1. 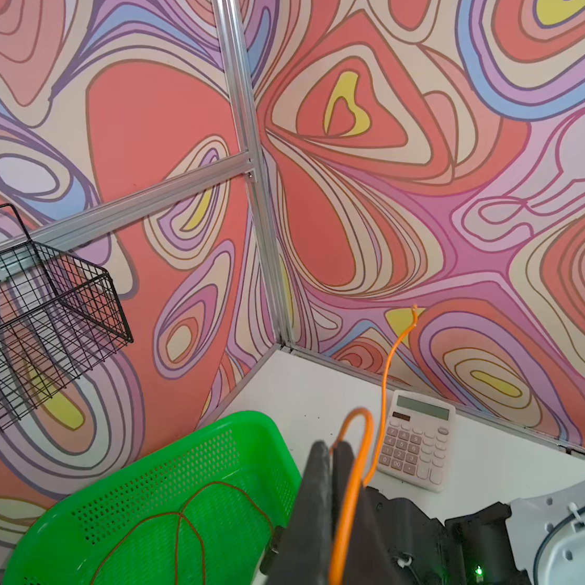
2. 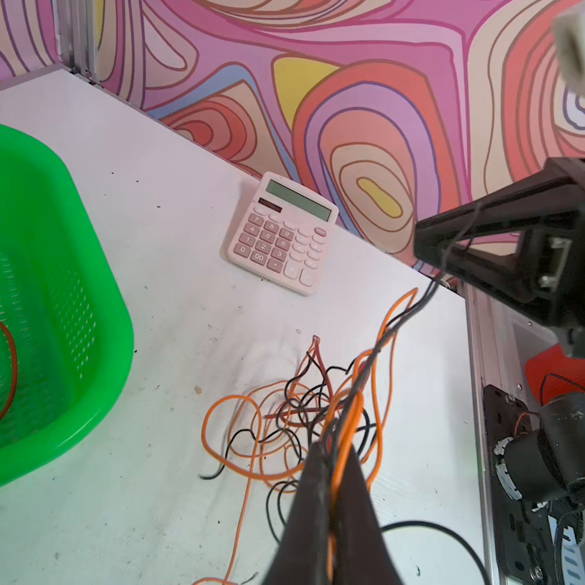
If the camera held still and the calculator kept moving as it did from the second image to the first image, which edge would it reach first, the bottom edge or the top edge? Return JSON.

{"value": "the bottom edge"}

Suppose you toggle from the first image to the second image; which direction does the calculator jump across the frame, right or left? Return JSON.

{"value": "left"}

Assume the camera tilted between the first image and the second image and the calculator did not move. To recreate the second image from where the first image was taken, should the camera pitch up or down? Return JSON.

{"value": "down"}

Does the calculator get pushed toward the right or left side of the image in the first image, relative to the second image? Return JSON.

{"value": "right"}

